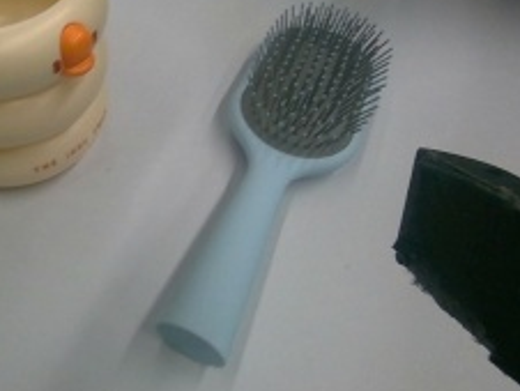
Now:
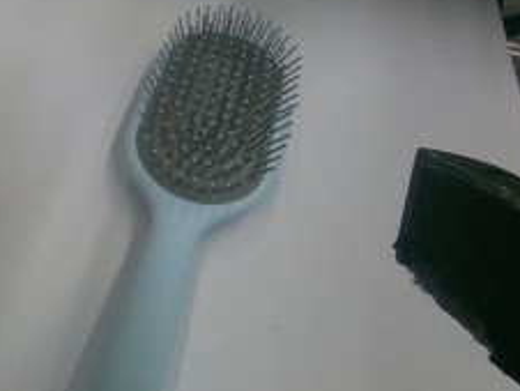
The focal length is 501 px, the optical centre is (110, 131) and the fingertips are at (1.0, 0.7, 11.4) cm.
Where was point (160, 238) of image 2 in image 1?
[254, 180]
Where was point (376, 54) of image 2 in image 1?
[466, 58]
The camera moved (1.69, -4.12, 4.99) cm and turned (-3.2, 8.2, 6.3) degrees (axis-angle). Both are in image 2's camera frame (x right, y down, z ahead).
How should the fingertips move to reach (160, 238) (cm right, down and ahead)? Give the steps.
In image 1: (254, 180)
Lens distortion: small
With the camera's turn undone = (254, 180) rotated by (3.2, -8.2, -6.3) degrees = (182, 139)
Parallax in y = 139 - 238 = -99 px
Pixels from centre = 139 - 131 = 8 px
Depth = (focal length * move down - pixels from centre * move ahead) / parallax = (501 * (-4.12) - 8 * 4.99) / (-99) = (-2064.12 - 39.92) / (-99) = -2104.04 / (-99) = 21.3 cm
Right of the camera = (x - centre x) * depth / focal length = (160 - 110) * 21.3 / 501 = 2.1 cm
Down from the camera = (y - centre y) * depth / focal length = (238 - 131) * 21.3 / 501 = 4.5 cm
From the fingertips = (right, down, depth) - fingertips = (2.1, 4.5, 21.3) - (1.0, 0.7, 11.4) = (1.1, 3.8, 9.9) cm
Would closing now pinch that exact spot? no
